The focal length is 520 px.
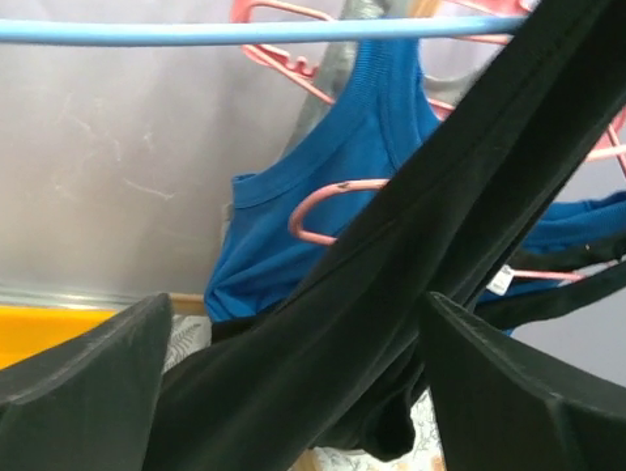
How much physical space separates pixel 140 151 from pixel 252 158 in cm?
12.5

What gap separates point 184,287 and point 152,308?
59.7cm

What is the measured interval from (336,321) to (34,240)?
0.533 metres

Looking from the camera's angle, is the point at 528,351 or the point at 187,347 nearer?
the point at 528,351

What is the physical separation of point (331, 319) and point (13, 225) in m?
0.525

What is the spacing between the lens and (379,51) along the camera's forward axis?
1.117 ft

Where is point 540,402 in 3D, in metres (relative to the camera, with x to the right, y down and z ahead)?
(0.033, 0.024, 0.075)

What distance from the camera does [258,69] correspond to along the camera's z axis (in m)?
0.519

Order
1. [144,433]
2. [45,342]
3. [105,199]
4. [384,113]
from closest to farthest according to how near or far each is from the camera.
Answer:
1. [144,433]
2. [384,113]
3. [45,342]
4. [105,199]

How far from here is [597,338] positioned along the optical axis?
0.614 m

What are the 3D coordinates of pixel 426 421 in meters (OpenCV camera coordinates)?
(0.160, 0.262, 0.722)

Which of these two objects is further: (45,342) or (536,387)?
(45,342)

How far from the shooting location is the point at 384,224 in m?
0.149

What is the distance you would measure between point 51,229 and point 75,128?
0.139 meters

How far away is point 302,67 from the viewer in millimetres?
413

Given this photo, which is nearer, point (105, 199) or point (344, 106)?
point (344, 106)

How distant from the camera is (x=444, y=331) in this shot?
123 mm

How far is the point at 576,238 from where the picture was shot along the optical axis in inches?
15.63

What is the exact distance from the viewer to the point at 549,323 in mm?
667

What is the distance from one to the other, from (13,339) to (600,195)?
681 millimetres

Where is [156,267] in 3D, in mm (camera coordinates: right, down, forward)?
(-206, 42, 668)

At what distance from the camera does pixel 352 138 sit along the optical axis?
37.1 centimetres

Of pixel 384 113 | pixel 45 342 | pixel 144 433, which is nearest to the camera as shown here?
pixel 144 433
